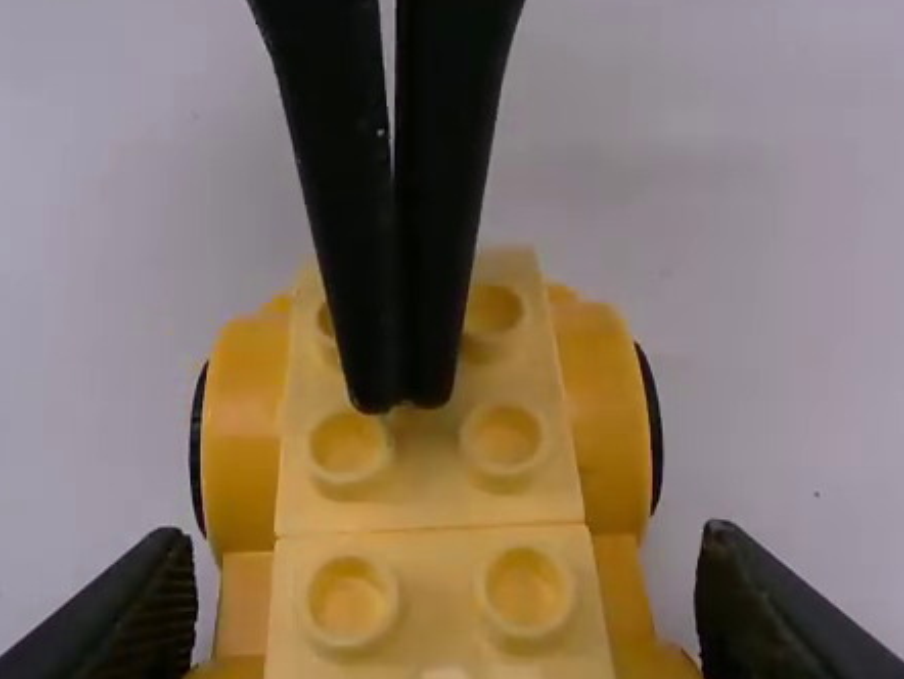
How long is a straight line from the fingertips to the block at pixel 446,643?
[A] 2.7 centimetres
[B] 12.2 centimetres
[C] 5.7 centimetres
A
